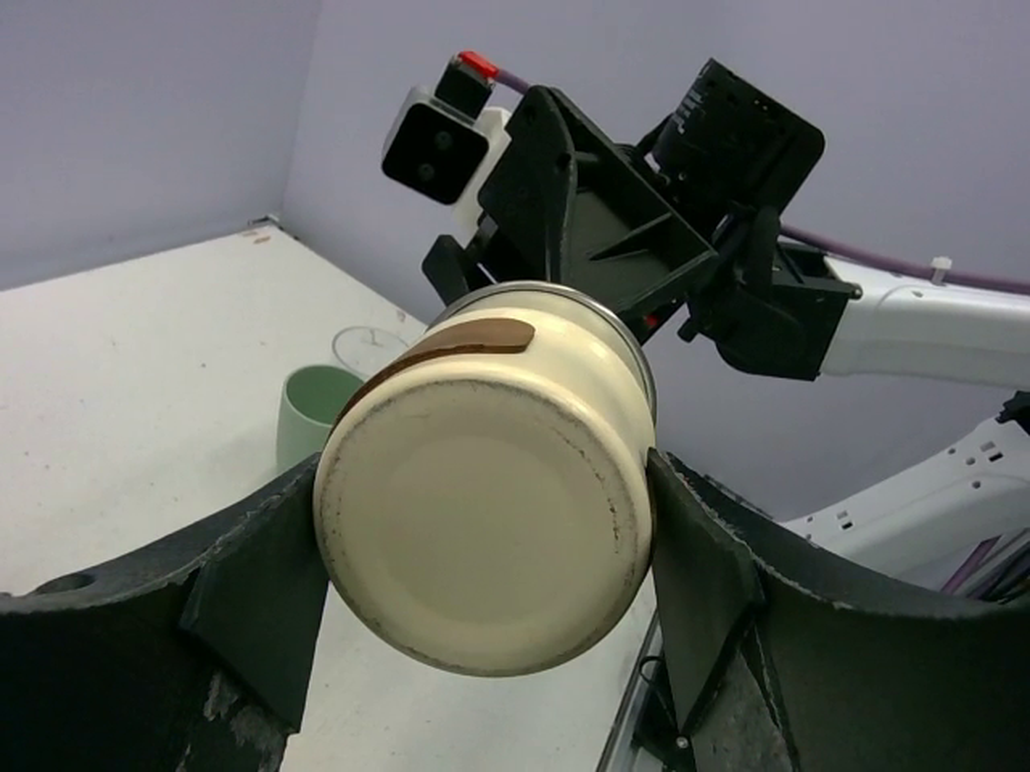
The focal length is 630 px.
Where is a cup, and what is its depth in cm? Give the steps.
Pixel: (316, 390)
Opposite edges: (277, 457), (333, 365)
Size in the image = sqrt((333 - 277)^2 + (457 - 365)^2) = 108 px
Actual size ≈ 9.2 cm
Distance from the camera = focal length * actual size / size in the image = 630 * 9.2 / 108 = 53.7 cm
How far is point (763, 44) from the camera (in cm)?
60.8
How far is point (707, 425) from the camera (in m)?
0.80
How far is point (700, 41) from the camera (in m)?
0.63
